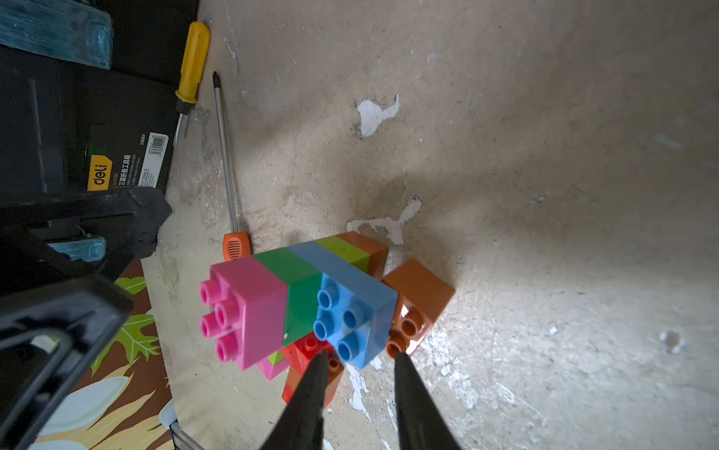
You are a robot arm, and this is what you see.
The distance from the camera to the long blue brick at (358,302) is 109 millimetres.
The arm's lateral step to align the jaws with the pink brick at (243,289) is 46 millimetres to the left.
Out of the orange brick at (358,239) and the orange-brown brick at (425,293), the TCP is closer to the orange-brown brick.
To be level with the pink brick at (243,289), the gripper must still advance 16 millimetres.
